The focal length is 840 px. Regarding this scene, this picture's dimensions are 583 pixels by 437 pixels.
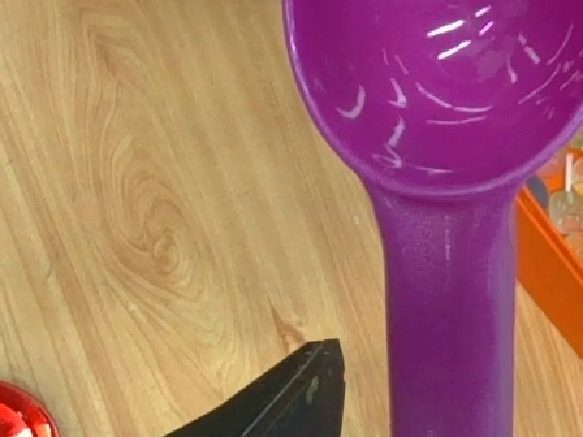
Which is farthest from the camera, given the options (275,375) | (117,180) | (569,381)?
(569,381)

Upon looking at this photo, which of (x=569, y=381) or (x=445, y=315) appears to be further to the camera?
(x=569, y=381)

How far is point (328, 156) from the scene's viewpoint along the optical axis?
38.8cm

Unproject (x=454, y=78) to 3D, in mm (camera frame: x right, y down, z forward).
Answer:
(28, -24, 141)

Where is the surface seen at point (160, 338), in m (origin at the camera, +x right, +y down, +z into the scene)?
(-0.051, 0.050, 0.360)

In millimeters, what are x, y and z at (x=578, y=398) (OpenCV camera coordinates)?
(154, 98, 431)

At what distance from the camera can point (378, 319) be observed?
393mm

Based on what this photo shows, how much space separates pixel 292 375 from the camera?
4.99 inches

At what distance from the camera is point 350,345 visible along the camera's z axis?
388mm

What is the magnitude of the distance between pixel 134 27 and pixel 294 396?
0.271 metres

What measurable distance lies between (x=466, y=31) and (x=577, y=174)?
1.020ft

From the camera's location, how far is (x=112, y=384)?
35.3cm

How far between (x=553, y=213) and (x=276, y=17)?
168mm

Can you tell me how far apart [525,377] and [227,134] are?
0.634 ft

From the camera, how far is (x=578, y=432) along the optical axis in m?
0.431

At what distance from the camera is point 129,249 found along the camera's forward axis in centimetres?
35.8

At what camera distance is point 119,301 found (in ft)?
1.165

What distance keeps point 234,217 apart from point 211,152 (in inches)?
1.13

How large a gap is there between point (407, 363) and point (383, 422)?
0.258 meters

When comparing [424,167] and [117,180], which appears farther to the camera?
[117,180]

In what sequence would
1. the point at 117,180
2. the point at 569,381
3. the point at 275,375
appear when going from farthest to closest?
the point at 569,381 > the point at 117,180 > the point at 275,375

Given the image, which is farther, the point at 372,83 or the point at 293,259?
the point at 293,259

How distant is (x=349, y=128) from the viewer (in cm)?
14.2
